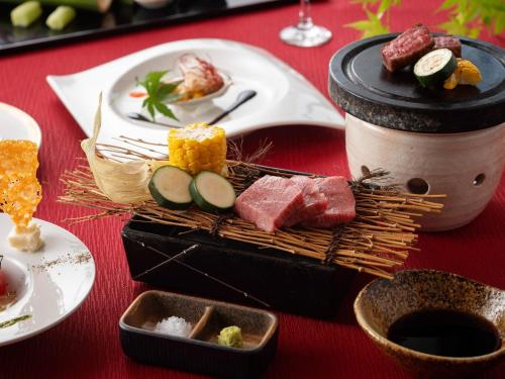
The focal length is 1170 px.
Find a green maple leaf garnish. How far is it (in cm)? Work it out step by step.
Position in the image: (159, 94)
Opposite edges: (154, 71), (165, 115)
Span in pixels = √((165 - 154)² + (115 - 71)²) = 45 px
Real span ≈ 4.5 cm
Distance = focal length · real span / span in pixels = 1170 · 4.5 / 45 = 117.0 cm
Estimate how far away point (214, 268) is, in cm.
89.3
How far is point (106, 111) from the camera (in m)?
1.144
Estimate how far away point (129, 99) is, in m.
1.199
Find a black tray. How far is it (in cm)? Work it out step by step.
Position in the image: (233, 270)
Opposite edges: (124, 246), (342, 294)
Span in pixels = √((342 - 124)² + (294 - 246)²) = 223 px
Real span ≈ 16.9 cm
Distance = focal length · real span / span in pixels = 1170 · 16.9 / 223 = 88.7 cm
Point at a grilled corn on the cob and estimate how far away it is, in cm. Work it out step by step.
Position in the image: (198, 149)
Opposite edges: (169, 143), (225, 154)
Span in pixels = √((225 - 169)² + (154 - 143)²) = 57 px
Real span ≈ 4.5 cm
Distance = focal length · real span / span in pixels = 1170 · 4.5 / 57 = 92.4 cm
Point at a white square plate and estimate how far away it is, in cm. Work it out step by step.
Position in the image: (223, 55)
Opposite edges: (52, 87), (332, 105)
Span in pixels = √((332 - 52)² + (105 - 87)²) = 281 px
Real span ≈ 28.6 cm
Distance = focal length · real span / span in pixels = 1170 · 28.6 / 281 = 119.1 cm
